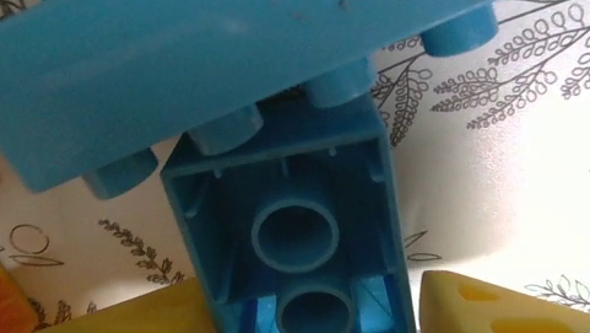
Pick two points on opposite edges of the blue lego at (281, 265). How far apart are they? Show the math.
Physical span ≈ 3.1 cm
Edges: (199, 277), (402, 248)
Span in the image = √((402 − 199)² + (277 − 248)²) = 205 px
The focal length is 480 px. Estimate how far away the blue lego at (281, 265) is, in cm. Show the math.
Depth = focal length × physical span ÷ span in the image = 480 × 3.1 ÷ 205 = 7.3 cm
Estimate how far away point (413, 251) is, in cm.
10.0
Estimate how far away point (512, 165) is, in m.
0.094
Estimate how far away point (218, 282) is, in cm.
7.7
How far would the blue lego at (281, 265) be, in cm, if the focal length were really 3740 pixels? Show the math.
Depth = focal length × physical span ÷ span in the image = 3740 × 3.1 ÷ 205 = 56.6 cm
